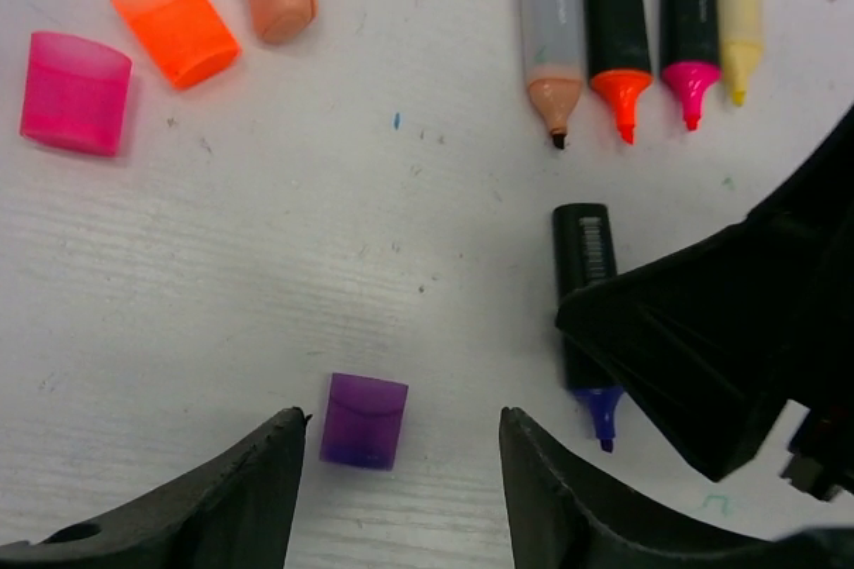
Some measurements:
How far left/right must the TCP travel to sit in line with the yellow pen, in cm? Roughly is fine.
right by 14
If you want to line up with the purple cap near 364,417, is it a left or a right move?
left
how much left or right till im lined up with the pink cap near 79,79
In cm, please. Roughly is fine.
left by 10
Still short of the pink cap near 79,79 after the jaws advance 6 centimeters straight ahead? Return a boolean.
True
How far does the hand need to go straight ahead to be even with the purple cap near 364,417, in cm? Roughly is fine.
2
